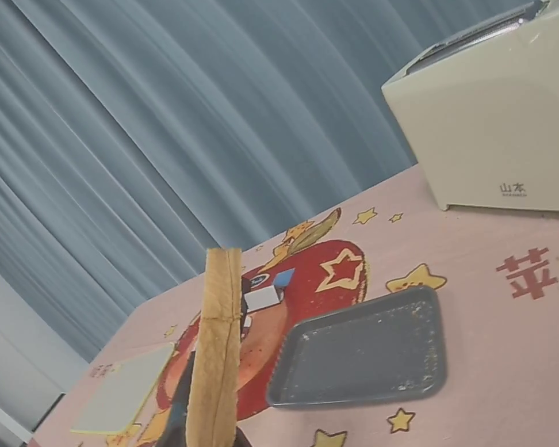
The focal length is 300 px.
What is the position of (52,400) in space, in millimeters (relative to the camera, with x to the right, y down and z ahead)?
(-2692, 2123, 2520)

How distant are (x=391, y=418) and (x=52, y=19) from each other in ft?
5.382

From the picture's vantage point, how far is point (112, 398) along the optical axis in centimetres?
43.5

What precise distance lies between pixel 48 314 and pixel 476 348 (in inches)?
148.30

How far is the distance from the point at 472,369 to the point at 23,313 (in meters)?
4.127

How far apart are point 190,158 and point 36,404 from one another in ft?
11.896

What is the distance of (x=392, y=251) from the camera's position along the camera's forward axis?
14.09 inches

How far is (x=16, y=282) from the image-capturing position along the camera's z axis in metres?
2.474

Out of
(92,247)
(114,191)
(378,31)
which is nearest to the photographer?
(378,31)

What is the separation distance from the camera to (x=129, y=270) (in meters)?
1.690

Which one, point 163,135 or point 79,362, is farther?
point 79,362

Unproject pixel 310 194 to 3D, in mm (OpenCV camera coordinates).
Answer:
(117, -109, 1137)

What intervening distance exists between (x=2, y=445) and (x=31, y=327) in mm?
1471

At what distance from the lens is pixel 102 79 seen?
1.052m

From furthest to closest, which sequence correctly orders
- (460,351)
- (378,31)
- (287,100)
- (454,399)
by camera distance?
(287,100) → (378,31) → (460,351) → (454,399)

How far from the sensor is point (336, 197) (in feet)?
3.662

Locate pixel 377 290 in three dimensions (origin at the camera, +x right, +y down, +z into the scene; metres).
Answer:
(0.106, 0.068, 0.314)

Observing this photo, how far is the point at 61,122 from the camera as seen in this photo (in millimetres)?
1218

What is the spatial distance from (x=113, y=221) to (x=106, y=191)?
19.8 cm

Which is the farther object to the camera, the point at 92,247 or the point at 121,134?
the point at 92,247

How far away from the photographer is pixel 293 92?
3.155 ft

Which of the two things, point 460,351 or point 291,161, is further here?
point 291,161

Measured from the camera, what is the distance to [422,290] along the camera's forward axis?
25.8cm
